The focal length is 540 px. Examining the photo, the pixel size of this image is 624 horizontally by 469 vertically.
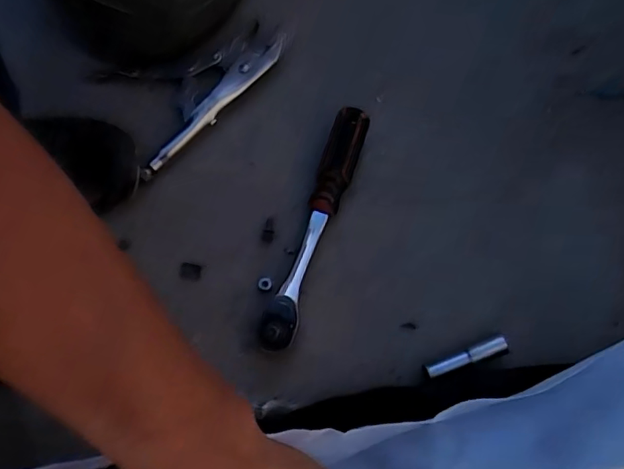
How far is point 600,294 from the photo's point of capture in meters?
0.508

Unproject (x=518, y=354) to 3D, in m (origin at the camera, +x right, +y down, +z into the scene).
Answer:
(0.189, 0.109, 0.490)

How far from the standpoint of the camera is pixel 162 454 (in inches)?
8.45

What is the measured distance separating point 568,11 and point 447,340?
0.391m

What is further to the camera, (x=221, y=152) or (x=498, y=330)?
(x=221, y=152)

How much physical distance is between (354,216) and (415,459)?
0.224m

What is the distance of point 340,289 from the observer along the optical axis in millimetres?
517

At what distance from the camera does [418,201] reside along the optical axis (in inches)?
20.90

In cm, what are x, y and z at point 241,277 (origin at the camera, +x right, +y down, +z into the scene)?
(-6.8, 4.2, 52.3)

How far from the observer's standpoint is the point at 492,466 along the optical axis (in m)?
0.398

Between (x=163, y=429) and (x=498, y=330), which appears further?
(x=498, y=330)

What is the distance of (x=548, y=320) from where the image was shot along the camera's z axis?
0.503m

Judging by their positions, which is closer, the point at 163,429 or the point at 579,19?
the point at 163,429

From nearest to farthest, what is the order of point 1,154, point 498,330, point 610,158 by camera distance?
point 1,154
point 498,330
point 610,158

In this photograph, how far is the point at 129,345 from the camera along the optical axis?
0.210 meters

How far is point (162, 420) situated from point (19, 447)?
35.7 cm

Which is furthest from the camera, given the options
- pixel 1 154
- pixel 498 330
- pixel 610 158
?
pixel 610 158

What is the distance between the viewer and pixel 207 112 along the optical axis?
0.561 meters

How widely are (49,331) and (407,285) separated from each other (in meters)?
0.367

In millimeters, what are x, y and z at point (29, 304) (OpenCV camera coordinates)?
(-105, 26, 199)

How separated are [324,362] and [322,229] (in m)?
0.127

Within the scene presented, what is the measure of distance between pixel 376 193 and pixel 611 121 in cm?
26.7

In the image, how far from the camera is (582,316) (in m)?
0.503
